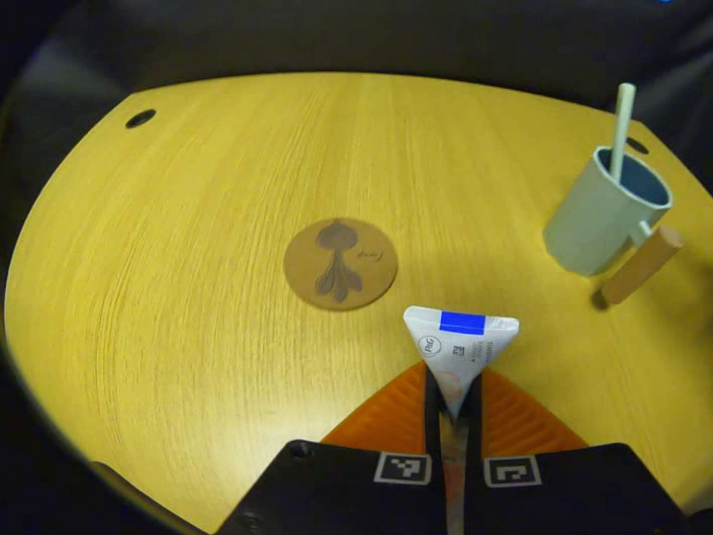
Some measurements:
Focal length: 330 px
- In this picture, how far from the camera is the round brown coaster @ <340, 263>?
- Looks like 0.241 metres.
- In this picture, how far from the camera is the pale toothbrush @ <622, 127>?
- Looks like 0.162 metres.
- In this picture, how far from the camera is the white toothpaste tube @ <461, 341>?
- Looks like 0.117 metres.
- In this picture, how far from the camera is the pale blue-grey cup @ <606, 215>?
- Looks like 0.172 metres.
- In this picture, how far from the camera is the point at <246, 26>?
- Looks like 0.340 metres.
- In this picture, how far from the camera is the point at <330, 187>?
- Looks like 0.292 metres.
